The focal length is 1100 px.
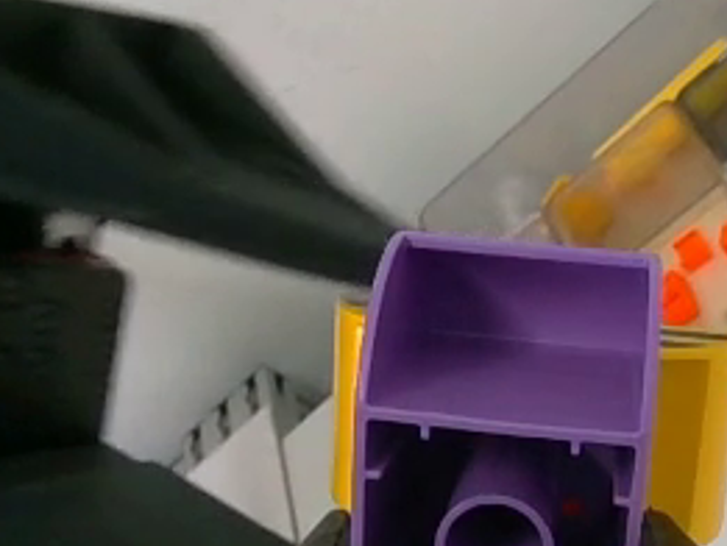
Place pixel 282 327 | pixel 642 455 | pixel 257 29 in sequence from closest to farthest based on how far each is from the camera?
1. pixel 642 455
2. pixel 257 29
3. pixel 282 327

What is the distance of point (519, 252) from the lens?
0.426 feet

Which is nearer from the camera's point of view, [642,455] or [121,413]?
[642,455]

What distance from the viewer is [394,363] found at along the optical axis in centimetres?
12.7

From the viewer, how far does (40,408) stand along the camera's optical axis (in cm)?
22.1

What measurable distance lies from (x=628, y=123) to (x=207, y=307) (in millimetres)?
334

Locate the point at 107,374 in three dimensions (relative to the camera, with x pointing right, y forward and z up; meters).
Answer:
(-0.052, 0.231, -0.021)

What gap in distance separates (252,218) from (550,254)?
0.173ft

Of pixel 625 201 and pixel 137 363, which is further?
pixel 137 363

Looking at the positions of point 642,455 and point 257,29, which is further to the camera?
point 257,29

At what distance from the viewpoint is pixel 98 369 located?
0.749 ft

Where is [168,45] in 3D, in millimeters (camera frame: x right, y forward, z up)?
(-35, 209, 41)

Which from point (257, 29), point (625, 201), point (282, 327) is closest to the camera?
point (625, 201)

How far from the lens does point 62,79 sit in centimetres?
18.6

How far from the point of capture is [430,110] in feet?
2.346

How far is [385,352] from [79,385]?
0.384ft

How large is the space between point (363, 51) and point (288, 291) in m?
0.181

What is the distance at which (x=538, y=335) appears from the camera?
137 millimetres

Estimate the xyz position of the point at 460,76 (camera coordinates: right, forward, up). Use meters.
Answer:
(0.063, 0.705, 0.124)

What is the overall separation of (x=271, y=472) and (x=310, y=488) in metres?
0.041

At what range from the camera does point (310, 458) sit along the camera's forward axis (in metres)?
0.695

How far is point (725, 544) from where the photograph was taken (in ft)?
1.455
